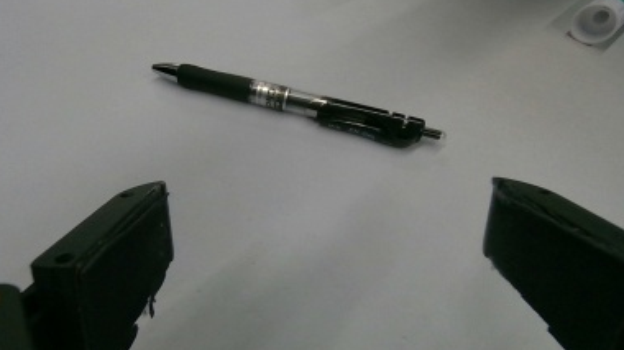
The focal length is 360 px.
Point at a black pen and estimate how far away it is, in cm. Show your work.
Pixel: (291, 104)
Edges: (151, 68), (436, 139)
Size in pixels = √((436 − 151)² + (139 − 68)²) = 294 px
Real size ≈ 14.9 cm
Distance = focal length × real size ÷ size in pixels = 360 × 14.9 ÷ 294 = 18.2 cm
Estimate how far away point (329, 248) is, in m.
0.138
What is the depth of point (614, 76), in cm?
21.5
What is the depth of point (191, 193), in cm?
15.0
